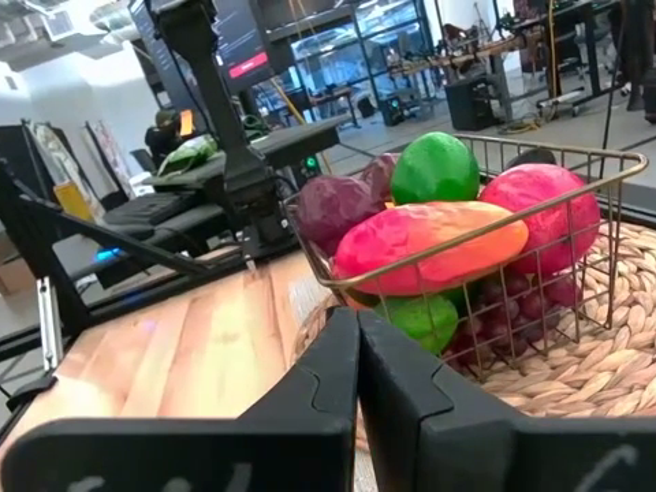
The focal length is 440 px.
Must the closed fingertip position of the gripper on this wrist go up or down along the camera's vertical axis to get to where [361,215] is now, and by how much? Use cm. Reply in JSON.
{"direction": "up", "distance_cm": 4.2}

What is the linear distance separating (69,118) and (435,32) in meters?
4.371

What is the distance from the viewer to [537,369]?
31.7 centimetres

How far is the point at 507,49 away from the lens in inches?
167.55

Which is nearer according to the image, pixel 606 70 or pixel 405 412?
pixel 405 412

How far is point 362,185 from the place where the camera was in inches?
13.73

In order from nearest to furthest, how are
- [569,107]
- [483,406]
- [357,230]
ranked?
1. [483,406]
2. [357,230]
3. [569,107]

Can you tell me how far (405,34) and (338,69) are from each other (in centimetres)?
83.7

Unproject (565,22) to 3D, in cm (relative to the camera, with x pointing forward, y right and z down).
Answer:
(410.3, 218.1, -205.6)

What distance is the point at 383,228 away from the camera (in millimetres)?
277

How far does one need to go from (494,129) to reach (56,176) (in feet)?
15.603

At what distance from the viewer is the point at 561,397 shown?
0.288m

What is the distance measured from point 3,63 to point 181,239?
5.445m

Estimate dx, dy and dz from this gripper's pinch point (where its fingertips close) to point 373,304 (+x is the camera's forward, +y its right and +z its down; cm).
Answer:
(19.1, 2.3, 2.0)

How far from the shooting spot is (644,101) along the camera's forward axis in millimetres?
3371

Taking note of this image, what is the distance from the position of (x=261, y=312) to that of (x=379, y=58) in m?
5.120

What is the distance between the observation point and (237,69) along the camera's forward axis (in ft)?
3.522

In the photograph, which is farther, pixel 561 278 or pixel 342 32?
pixel 342 32

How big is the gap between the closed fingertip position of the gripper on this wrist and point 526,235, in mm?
214

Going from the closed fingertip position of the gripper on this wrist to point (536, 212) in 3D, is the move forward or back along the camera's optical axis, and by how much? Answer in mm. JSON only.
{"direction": "forward", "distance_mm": 161}

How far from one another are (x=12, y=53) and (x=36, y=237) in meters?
5.356

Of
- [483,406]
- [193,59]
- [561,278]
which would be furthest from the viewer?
[193,59]

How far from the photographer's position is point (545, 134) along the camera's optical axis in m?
3.940

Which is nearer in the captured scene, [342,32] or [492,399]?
[492,399]

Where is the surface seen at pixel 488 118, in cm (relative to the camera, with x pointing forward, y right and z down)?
(459.1, 165.2, -131.5)

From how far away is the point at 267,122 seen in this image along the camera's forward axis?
60.27 inches

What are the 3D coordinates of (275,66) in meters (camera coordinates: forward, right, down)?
(1.042, -0.125, -0.424)
